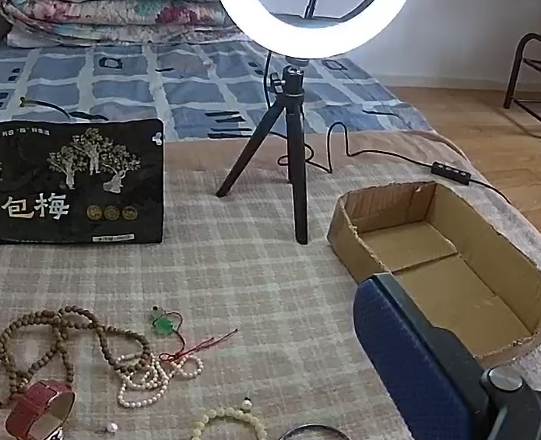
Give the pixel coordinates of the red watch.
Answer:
[40,414]

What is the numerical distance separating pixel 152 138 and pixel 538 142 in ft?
5.992

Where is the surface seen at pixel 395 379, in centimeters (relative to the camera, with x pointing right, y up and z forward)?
(2.8, -3.5, 9.9)

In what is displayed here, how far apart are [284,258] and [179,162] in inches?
9.51

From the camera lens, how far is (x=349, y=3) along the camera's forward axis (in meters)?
1.822

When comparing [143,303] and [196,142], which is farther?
[196,142]

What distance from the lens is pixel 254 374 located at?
41.7 cm

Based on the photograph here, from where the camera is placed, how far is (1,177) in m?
0.452

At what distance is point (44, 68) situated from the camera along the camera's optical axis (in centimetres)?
98.5

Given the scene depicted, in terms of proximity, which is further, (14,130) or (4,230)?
(4,230)

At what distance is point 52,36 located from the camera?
3.599ft

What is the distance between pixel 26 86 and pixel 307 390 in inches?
33.43

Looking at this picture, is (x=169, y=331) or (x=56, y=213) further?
(x=56, y=213)

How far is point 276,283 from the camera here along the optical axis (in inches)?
20.44

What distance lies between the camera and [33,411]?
292mm

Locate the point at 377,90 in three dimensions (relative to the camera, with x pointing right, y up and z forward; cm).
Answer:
(26.7, 29.6, 110.8)

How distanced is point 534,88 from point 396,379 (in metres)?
2.662

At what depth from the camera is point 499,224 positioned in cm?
65.4
